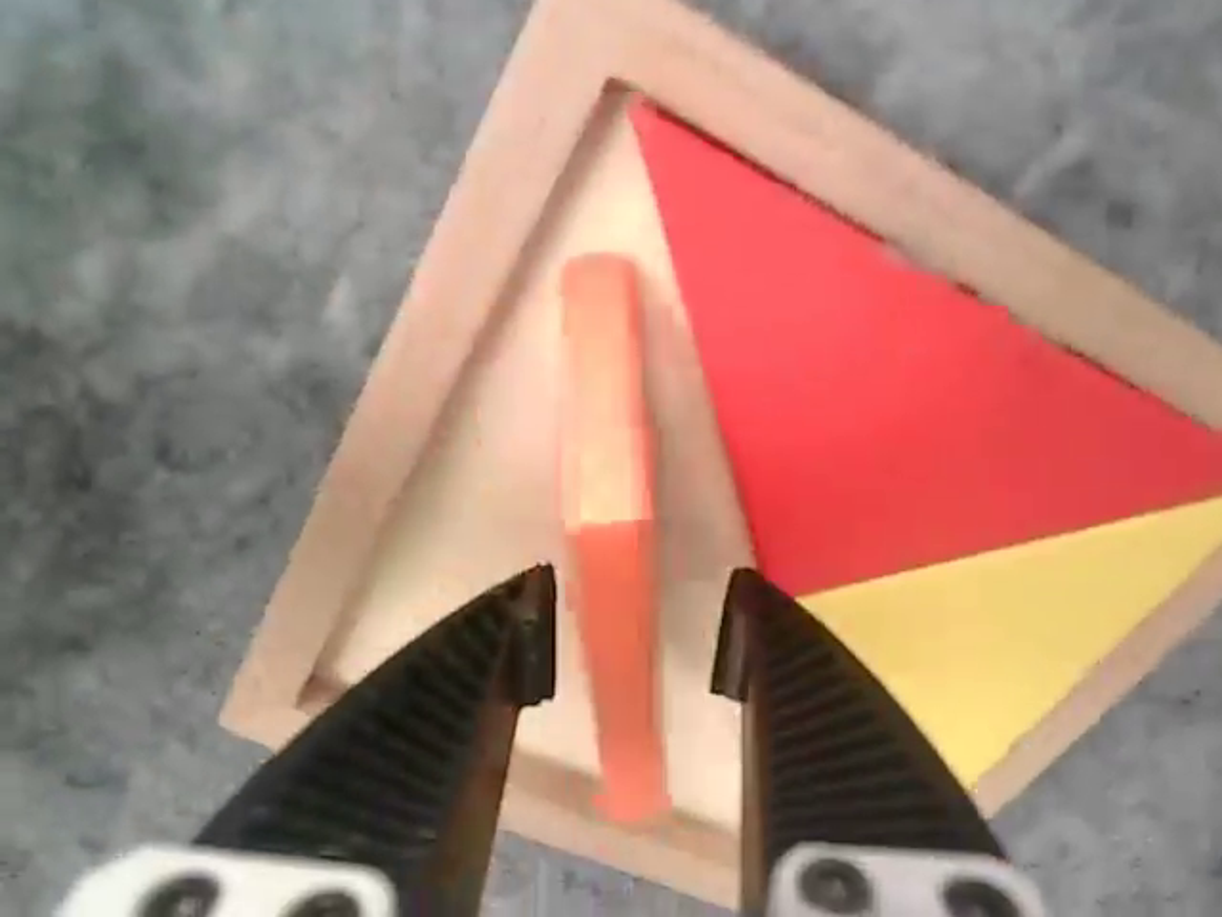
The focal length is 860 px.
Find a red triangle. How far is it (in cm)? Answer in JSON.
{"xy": [905, 428], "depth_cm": 11.1}
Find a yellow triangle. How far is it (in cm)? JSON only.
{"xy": [982, 639], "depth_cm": 12.8}
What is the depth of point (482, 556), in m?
0.13
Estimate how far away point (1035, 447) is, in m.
0.11
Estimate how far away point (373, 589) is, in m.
0.13
